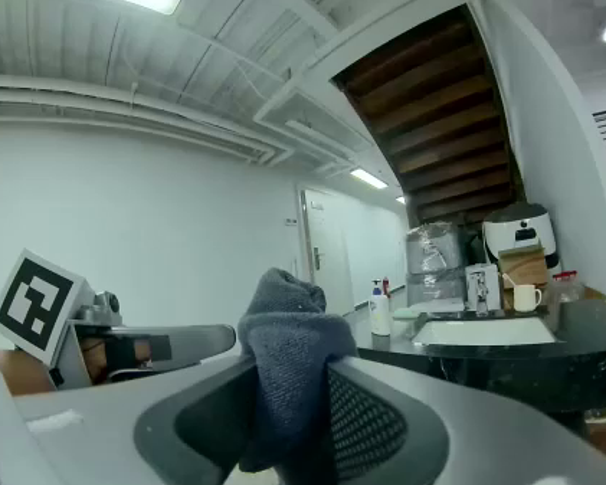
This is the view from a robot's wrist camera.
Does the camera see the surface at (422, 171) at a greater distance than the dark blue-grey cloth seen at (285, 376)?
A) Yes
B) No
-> A
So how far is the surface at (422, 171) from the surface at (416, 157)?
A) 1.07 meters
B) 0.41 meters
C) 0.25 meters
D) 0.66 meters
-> C
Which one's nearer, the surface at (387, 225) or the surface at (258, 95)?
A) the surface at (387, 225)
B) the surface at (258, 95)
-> B
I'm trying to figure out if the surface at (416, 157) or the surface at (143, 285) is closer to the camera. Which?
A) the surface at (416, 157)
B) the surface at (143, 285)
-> B
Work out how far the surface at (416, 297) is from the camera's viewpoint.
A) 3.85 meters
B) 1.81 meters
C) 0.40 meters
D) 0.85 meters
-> B
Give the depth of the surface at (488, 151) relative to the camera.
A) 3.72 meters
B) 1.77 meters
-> B
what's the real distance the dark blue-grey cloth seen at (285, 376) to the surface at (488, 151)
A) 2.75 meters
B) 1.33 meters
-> A
